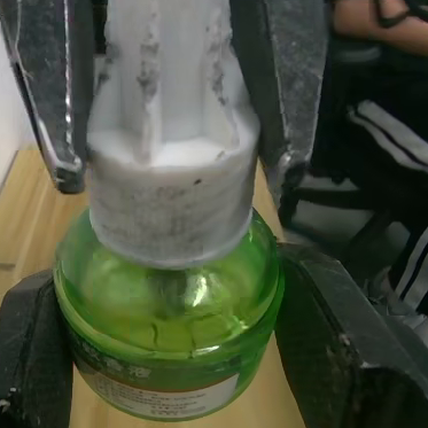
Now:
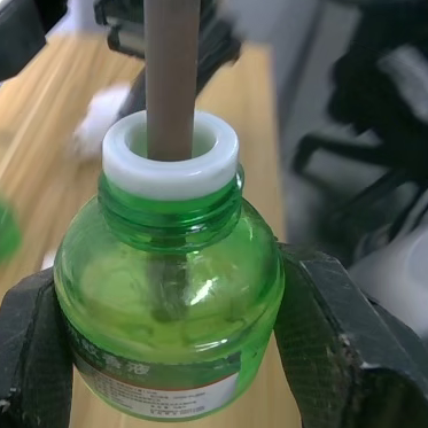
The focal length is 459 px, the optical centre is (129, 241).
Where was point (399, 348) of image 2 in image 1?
on the gripper
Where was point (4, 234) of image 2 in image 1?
hidden
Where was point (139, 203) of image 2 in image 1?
moved
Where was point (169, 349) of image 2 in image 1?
moved
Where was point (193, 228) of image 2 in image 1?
moved
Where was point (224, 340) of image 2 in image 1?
moved
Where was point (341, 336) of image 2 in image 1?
on the gripper
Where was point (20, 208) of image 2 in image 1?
hidden
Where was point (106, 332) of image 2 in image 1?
moved
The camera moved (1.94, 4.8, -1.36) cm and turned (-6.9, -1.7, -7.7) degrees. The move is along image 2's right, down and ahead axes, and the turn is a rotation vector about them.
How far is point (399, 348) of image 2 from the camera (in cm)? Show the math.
Match in image 1: it moves with the camera, so can't triangulate
Depth: about 6.2 cm
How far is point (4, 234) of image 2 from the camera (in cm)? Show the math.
Match in image 1: hidden, so can't triangulate
Depth: about 30.3 cm
